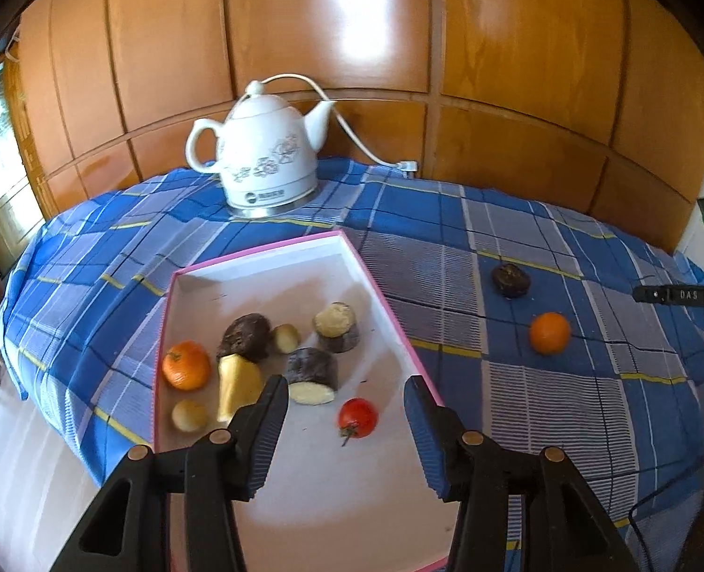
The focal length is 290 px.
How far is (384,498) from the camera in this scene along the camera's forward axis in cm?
14.3

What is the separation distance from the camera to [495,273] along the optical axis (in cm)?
28.8

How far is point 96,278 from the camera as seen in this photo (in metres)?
0.33

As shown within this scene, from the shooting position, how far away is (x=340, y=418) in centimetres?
16.7

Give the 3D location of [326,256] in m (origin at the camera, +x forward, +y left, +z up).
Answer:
(0.312, 0.027, 0.032)

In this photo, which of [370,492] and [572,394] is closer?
[370,492]

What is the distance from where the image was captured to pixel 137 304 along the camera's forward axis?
0.863 feet

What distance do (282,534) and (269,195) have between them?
15.38 inches

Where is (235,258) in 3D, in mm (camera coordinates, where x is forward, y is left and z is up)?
(283, 121, 29)

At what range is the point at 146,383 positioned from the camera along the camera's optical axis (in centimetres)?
19.9

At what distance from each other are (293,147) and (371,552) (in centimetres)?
43.3

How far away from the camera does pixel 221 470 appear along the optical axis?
0.06 m

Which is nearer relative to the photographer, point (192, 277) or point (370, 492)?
point (370, 492)

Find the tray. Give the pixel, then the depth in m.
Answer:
[380, 302], 0.229 m

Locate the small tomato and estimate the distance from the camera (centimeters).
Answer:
[358,417], 16.4 centimeters

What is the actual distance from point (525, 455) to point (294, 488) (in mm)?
145

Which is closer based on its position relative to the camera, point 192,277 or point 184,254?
point 192,277

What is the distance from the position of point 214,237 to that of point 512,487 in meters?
0.41

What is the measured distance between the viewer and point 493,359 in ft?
0.73
